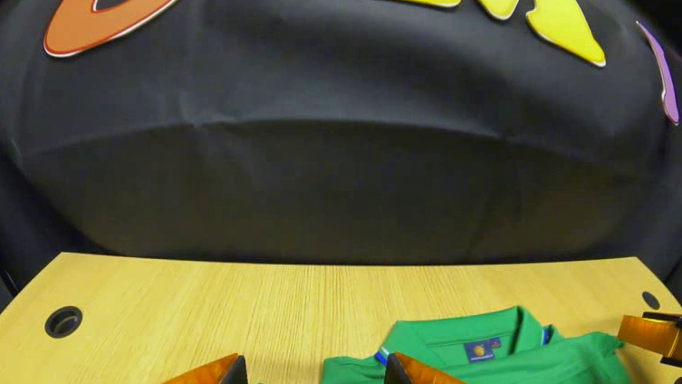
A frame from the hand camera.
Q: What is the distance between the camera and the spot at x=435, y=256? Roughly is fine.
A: Roughly 37 cm.
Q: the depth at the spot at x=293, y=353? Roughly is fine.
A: About 23 cm.
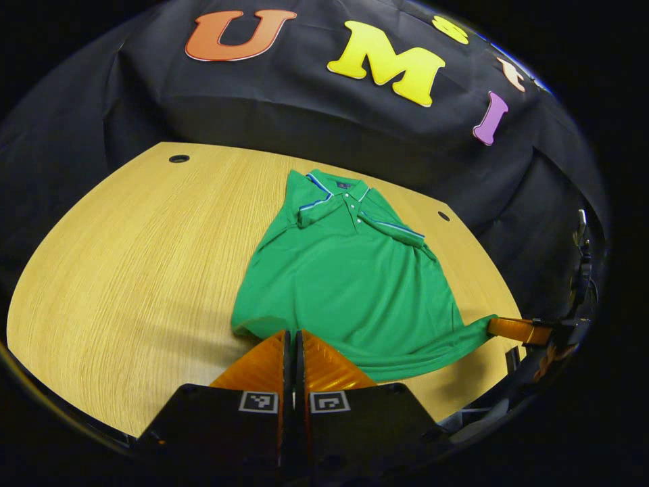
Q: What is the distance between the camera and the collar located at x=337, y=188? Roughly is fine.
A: Roughly 44 cm.
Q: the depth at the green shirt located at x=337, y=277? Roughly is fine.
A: About 27 cm.
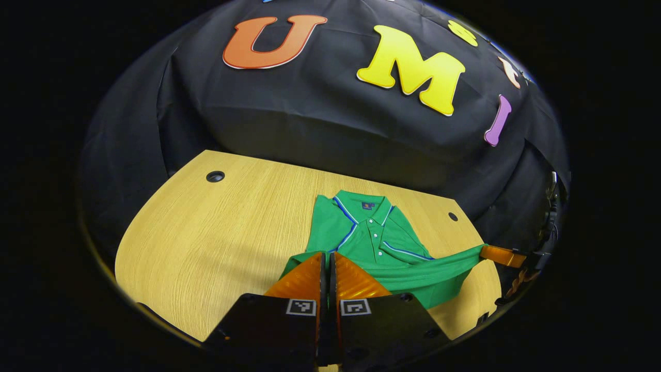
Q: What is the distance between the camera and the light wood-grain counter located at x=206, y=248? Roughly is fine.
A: Roughly 20 cm.
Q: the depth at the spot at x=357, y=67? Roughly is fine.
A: About 27 cm.
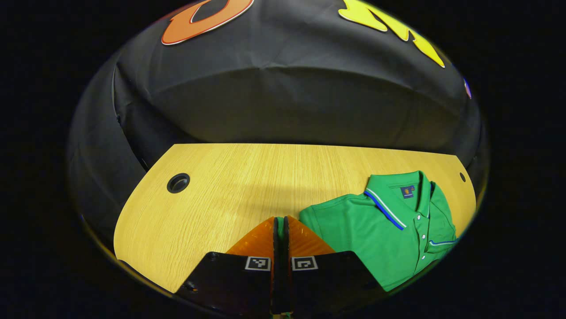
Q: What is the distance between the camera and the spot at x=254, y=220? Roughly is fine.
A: Roughly 17 cm.
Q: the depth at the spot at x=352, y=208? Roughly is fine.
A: About 18 cm.
